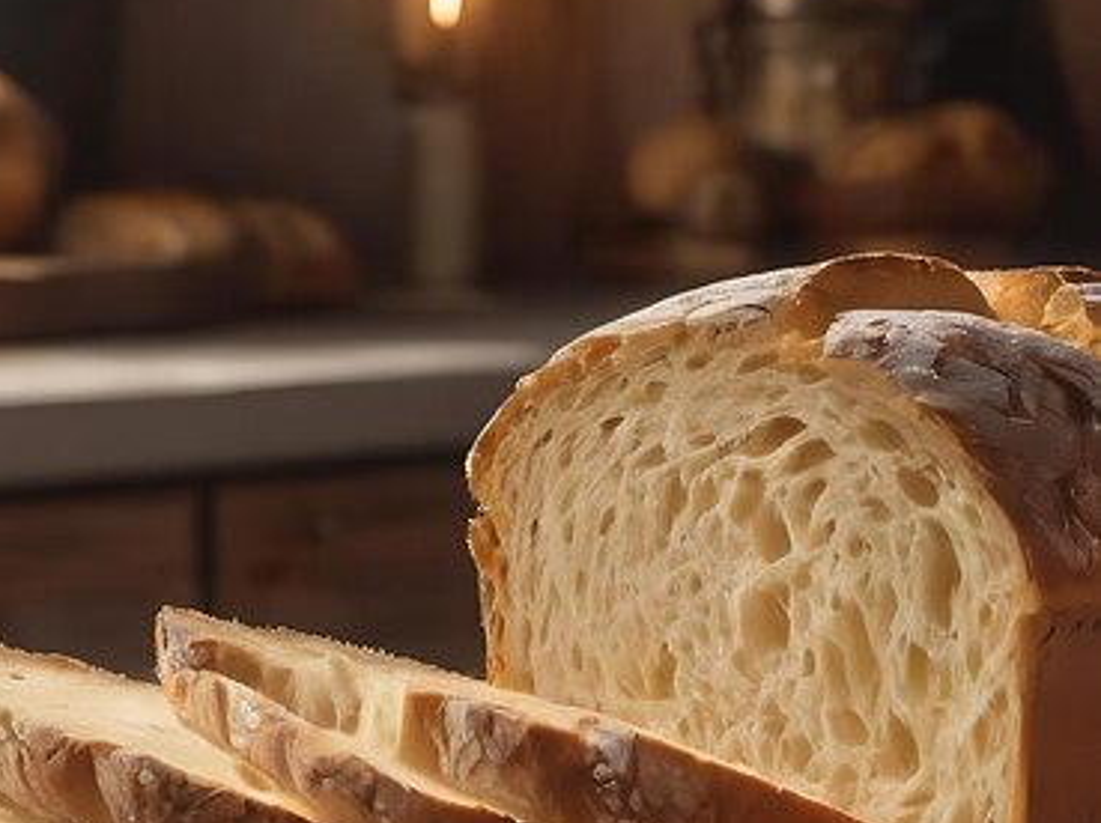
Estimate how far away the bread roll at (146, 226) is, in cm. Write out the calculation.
Endpoints: (55, 227), (237, 227)
Actual size ≈ 17.2 cm
Apparent size = 237 - 55 = 182 px
Focal length ≈ 5800 px
Depth = focal length · actual size / apparent size = 5800 · 17.2 / 182 = 548.1 cm
